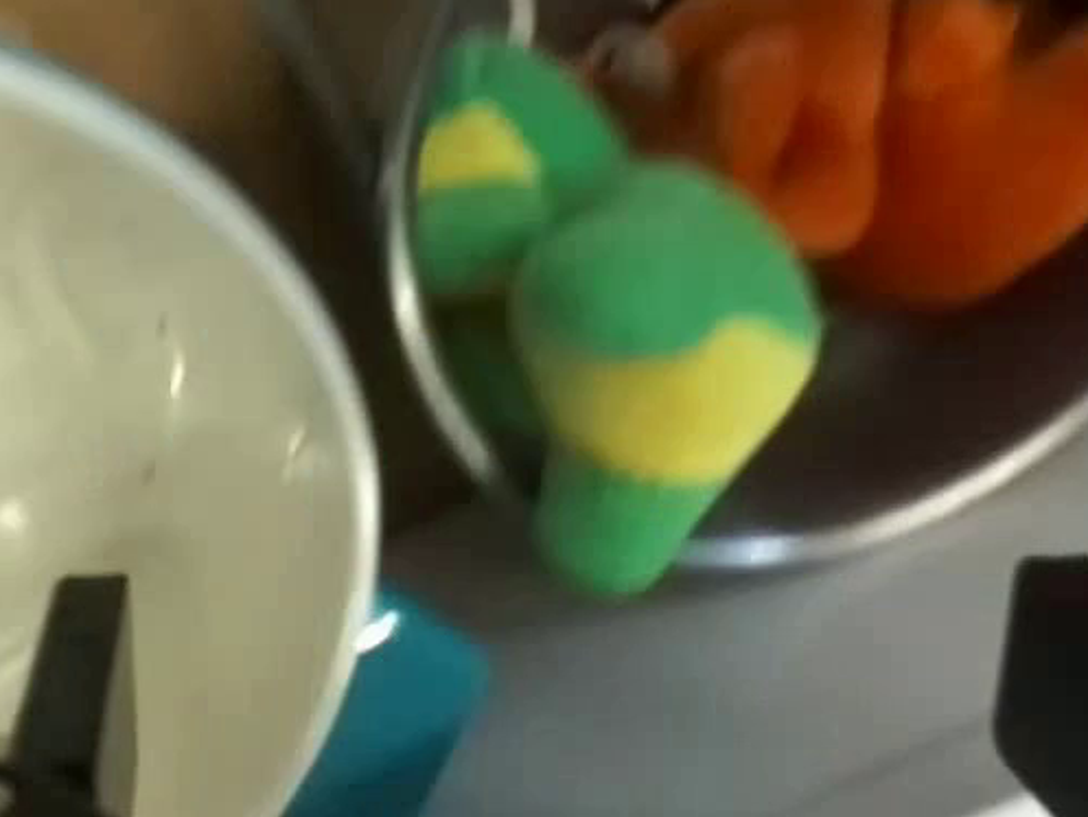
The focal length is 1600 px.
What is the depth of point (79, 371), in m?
0.217
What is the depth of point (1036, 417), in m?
0.216
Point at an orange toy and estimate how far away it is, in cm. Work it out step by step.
Location: (1019, 130)
Edges: (969, 302), (1040, 49)
Span in the image = √((1040 − 969)² + (302 − 49)²) = 263 px
Real span ≈ 3.3 cm
Depth = focal length × real span / span in the image = 1600 × 3.3 / 263 = 20.1 cm
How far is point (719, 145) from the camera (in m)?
0.188
